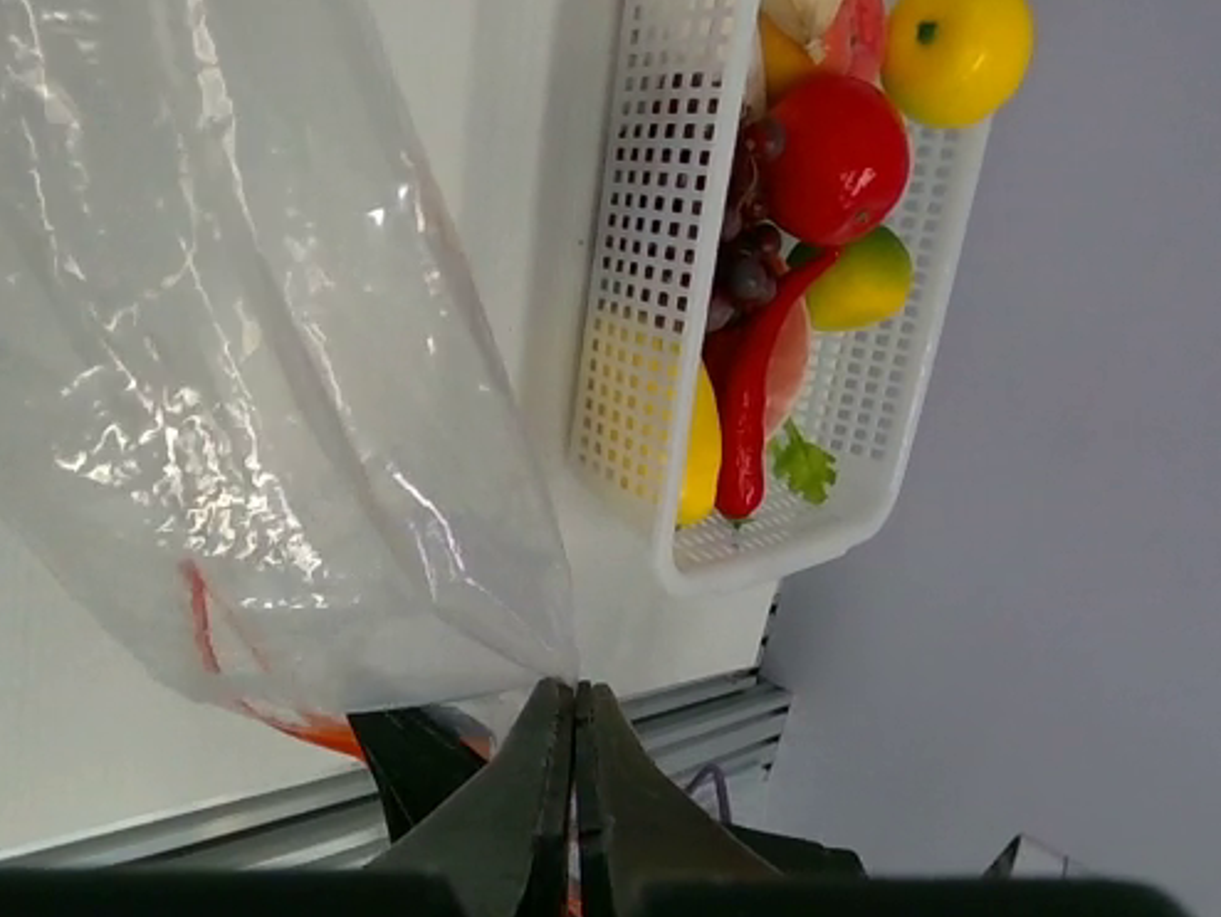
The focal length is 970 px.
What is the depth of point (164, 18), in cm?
31.8
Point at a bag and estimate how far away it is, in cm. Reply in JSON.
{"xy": [124, 228], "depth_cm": 31.8}
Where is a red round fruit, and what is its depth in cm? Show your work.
Location: (839, 174)
Opposite edges: (781, 150), (906, 177)
Span in pixels = √((906 − 781)² + (177 − 150)²) = 128 px
Actual span ≈ 6.6 cm
Distance from the camera = focal length × actual span ÷ span in pixels = 970 × 6.6 ÷ 128 = 50.0 cm
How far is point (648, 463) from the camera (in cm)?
47.7
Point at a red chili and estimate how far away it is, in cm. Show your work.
Location: (745, 381)
Opposite edges: (717, 501), (787, 274)
Span in pixels = √((787 − 717)² + (501 − 274)²) = 238 px
Actual span ≈ 12.9 cm
Distance from the camera = focal length × actual span ÷ span in pixels = 970 × 12.9 ÷ 238 = 52.6 cm
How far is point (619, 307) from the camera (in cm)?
48.5
